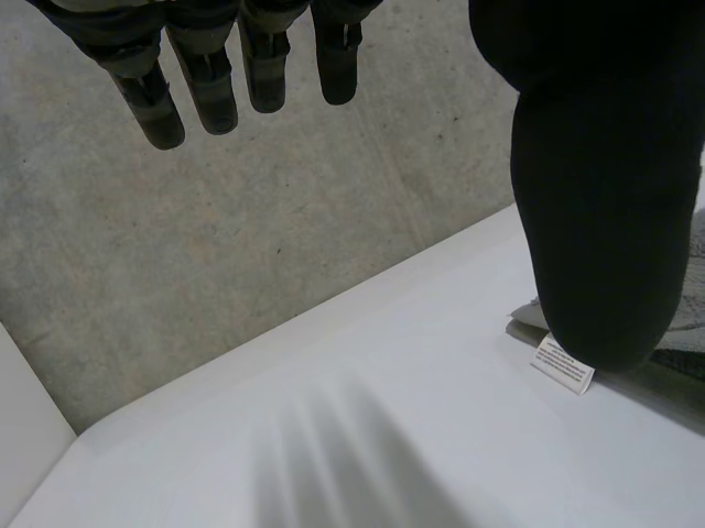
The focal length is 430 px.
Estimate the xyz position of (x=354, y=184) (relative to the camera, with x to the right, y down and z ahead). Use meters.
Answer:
(0.001, -0.128, 0.661)

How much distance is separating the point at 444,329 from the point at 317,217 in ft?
1.062

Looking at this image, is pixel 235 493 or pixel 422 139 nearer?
pixel 235 493

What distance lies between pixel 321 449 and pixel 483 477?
0.123 meters

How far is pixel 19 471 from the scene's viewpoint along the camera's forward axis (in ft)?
1.482

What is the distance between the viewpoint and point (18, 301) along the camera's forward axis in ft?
1.843

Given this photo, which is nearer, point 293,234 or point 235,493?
point 235,493

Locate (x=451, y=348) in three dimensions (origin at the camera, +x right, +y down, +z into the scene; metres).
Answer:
(0.079, 0.066, 0.353)

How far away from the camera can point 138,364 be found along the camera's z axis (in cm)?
60.7

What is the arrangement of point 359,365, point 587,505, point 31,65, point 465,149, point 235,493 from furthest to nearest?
point 465,149 > point 31,65 > point 359,365 > point 235,493 > point 587,505

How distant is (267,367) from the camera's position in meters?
0.497

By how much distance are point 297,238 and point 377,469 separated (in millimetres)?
435

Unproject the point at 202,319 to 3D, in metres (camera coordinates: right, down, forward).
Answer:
(-0.219, 0.075, 0.623)

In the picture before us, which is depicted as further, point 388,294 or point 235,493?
point 388,294

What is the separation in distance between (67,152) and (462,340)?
548 millimetres

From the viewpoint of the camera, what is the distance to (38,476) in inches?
18.43

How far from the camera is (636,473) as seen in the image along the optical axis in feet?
0.605

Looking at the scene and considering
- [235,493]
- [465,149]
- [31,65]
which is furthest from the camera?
[465,149]

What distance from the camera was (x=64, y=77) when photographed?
550 millimetres

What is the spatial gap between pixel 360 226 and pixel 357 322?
0.211m

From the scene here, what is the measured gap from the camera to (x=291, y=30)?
0.617 meters

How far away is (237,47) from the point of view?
0.601m

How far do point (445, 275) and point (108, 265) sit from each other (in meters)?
0.449
